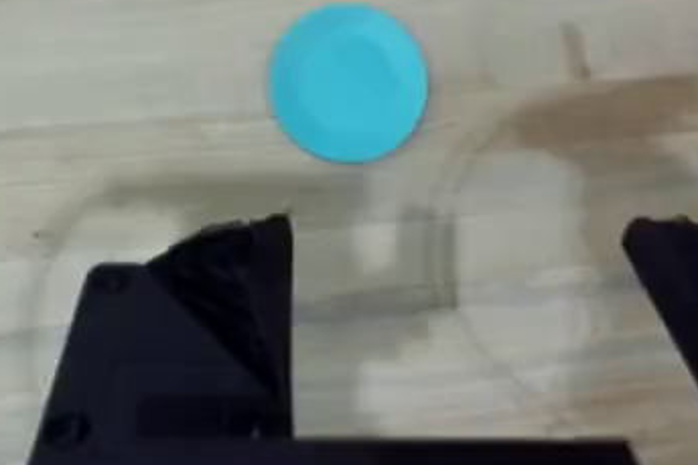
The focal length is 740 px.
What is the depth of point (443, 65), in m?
0.549
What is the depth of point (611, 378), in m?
0.548
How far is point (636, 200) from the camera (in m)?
0.557
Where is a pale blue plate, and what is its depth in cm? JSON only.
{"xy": [350, 72], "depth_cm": 53.9}
